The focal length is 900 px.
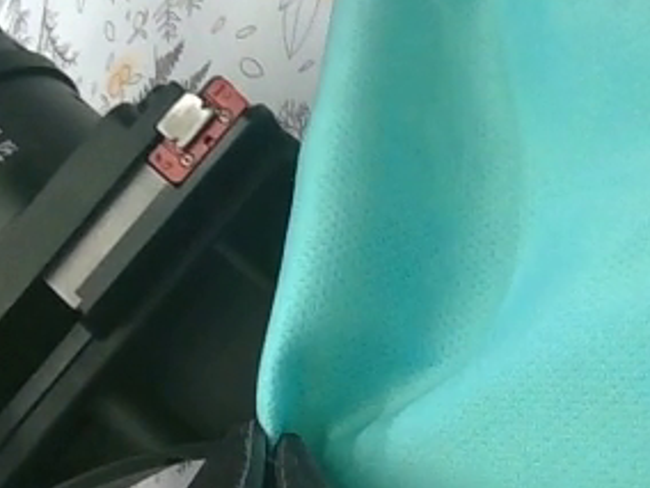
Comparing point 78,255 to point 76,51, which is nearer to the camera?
point 78,255

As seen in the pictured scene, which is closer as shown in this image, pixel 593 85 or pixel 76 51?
pixel 593 85

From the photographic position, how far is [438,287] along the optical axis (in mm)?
170

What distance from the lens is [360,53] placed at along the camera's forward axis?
0.575ft

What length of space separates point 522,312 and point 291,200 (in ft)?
0.161

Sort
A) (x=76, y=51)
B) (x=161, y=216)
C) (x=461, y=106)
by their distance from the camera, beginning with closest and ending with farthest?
(x=161, y=216)
(x=461, y=106)
(x=76, y=51)

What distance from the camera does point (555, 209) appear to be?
0.572ft

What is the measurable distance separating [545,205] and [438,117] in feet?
0.088

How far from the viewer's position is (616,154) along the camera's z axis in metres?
0.172

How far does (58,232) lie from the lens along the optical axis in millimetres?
159

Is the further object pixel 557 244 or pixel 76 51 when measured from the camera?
pixel 76 51

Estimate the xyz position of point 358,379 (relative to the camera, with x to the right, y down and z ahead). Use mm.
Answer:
(6, 24, 161)

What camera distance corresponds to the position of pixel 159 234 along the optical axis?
15.9 centimetres

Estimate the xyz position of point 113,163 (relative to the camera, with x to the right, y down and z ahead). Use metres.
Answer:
(-0.038, -0.014, 0.160)

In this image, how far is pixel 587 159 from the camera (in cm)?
17.4

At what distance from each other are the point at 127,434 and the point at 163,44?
0.601 ft

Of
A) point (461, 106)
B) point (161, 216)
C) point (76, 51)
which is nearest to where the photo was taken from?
point (161, 216)

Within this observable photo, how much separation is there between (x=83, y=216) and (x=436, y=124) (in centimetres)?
7.0

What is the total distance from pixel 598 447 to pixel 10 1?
0.355 metres

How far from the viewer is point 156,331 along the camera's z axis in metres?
0.172

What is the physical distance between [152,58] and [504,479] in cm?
21.7

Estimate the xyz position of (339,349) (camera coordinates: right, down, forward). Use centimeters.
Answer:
(0.3, 1.9, 15.9)

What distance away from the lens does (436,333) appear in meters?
0.168
